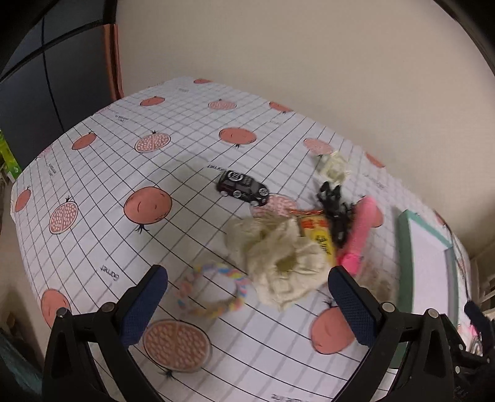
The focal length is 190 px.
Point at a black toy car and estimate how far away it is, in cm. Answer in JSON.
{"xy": [241, 186], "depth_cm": 24.3}
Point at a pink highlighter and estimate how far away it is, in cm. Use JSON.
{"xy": [368, 216], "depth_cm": 20.9}
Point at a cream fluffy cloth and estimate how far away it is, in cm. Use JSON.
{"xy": [286, 265], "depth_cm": 17.1}
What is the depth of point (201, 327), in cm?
16.4
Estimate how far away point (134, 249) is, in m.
0.197
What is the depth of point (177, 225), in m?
0.226
